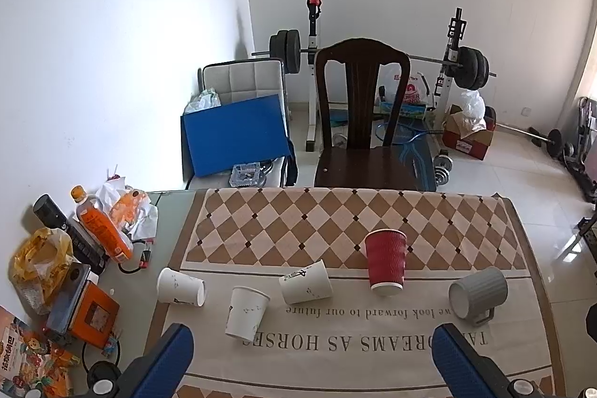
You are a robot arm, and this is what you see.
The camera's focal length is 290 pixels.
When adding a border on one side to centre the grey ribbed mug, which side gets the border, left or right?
right
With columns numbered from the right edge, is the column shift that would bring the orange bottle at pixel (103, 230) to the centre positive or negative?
negative
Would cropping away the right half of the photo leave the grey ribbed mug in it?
no
